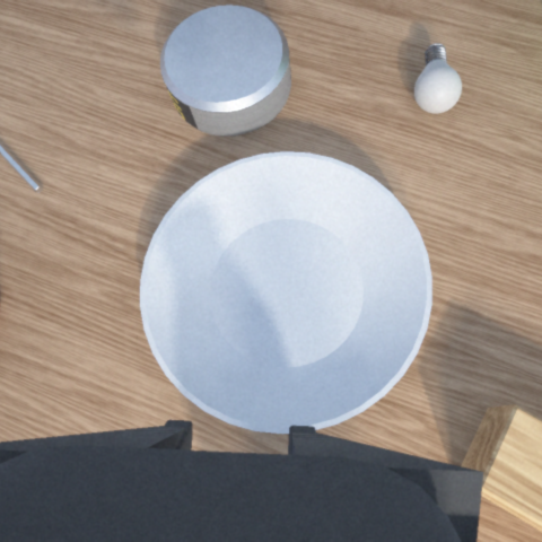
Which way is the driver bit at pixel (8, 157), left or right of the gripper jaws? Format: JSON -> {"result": "left"}
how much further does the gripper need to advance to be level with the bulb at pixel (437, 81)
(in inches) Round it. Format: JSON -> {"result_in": 8}
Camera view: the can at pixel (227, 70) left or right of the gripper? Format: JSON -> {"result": "left"}
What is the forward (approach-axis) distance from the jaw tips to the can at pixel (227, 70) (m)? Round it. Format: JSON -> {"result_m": 0.21}
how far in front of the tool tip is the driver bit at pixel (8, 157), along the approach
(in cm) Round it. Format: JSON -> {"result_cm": 22}
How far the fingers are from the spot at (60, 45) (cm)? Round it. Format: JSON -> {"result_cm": 36}
